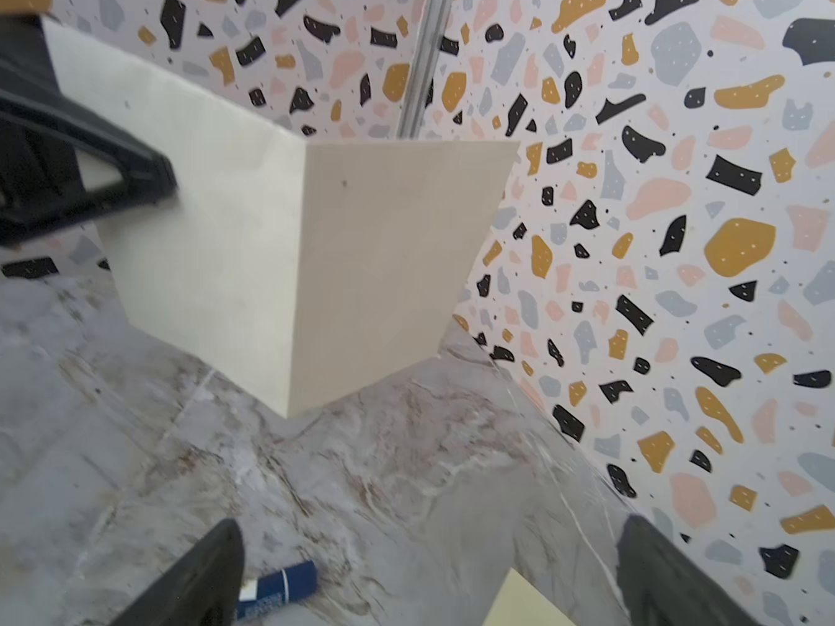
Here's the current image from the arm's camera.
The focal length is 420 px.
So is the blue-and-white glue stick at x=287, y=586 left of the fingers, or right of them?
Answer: Left.
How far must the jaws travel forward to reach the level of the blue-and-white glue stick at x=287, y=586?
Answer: Around 15 centimetres.
